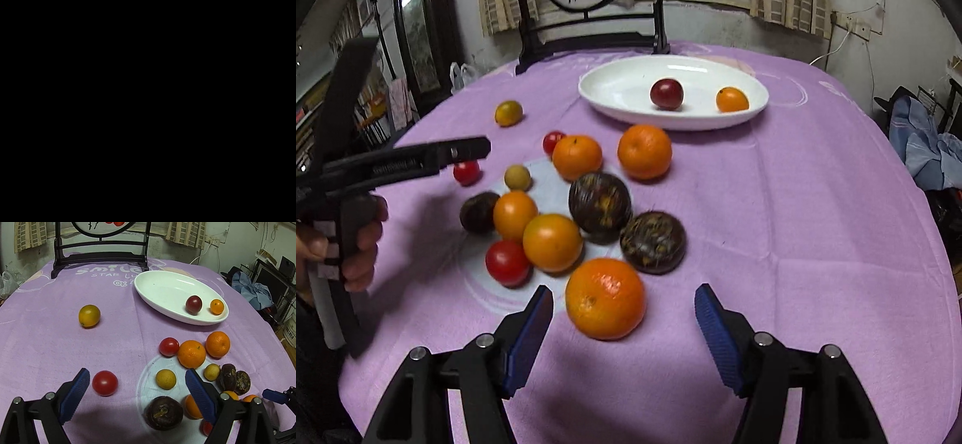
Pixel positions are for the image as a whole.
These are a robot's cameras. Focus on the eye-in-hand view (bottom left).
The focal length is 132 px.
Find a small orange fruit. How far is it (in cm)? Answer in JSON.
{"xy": [217, 306], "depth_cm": 27.2}
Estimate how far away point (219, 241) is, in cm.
86.5
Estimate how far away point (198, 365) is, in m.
0.172
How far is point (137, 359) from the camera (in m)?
0.187
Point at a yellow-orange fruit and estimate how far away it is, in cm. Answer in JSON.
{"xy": [89, 316], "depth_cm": 20.6}
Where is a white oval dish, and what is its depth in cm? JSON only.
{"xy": [158, 291], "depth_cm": 33.6}
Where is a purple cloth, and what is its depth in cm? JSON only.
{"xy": [41, 347], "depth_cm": 17.4}
